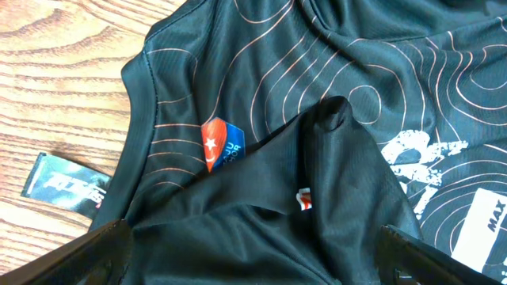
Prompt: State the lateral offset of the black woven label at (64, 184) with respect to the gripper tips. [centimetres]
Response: left 11.3

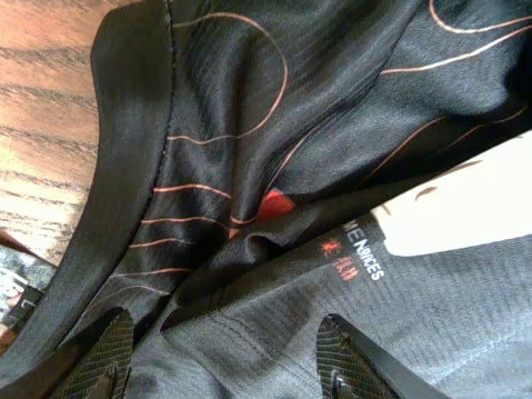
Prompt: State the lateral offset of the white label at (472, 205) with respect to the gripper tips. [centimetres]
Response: right 6.3

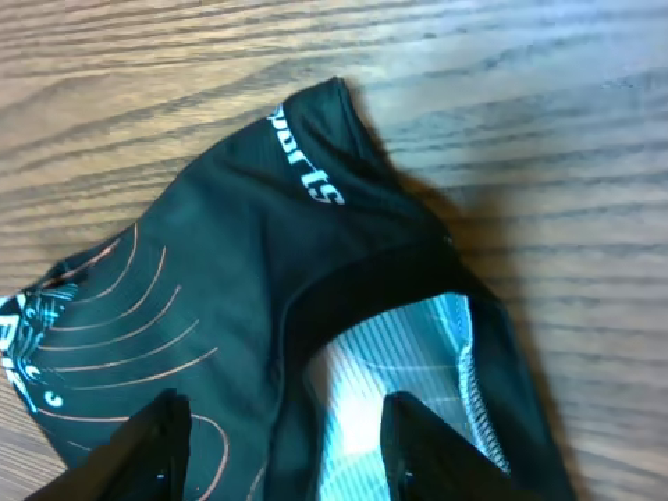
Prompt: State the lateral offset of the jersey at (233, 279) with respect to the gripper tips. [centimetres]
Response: left 2.0

